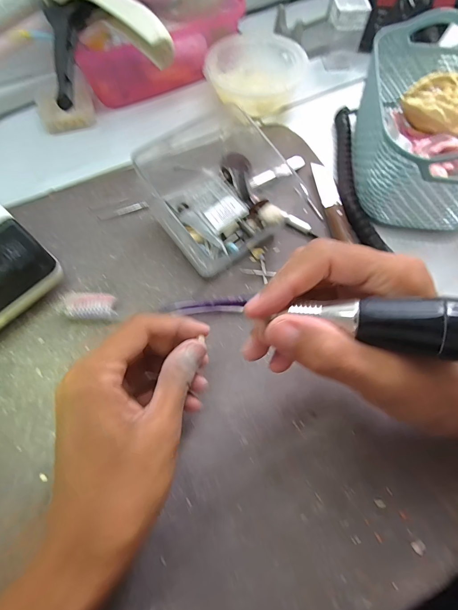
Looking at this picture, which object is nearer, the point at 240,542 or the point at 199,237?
the point at 240,542

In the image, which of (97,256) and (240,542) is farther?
(97,256)

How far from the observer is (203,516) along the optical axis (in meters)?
0.209

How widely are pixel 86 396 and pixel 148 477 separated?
5.0 cm

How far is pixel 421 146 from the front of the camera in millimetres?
282

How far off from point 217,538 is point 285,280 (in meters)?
0.166

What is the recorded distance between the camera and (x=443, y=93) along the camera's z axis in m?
0.292

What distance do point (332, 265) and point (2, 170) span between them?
1.076 feet

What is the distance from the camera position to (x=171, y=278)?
279mm

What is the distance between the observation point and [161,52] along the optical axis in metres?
0.268

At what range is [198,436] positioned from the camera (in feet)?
0.745

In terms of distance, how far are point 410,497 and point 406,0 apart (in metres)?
0.482

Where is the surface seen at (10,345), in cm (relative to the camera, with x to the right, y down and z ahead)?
(-16.6, 3.1, 25.3)

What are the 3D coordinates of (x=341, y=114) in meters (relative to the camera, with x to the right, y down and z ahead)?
(0.119, -0.201, 0.351)

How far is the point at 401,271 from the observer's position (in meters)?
0.152

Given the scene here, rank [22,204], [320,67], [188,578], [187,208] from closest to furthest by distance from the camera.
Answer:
[188,578]
[187,208]
[22,204]
[320,67]

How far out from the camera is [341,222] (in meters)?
0.292

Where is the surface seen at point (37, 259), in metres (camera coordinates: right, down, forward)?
(-0.136, -0.032, 0.237)

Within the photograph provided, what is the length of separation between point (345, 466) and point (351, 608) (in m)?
0.073

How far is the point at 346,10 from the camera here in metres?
0.358

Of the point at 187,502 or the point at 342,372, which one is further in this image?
the point at 187,502

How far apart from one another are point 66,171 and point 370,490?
0.380m

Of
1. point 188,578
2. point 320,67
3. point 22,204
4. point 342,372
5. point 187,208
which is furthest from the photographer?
point 320,67
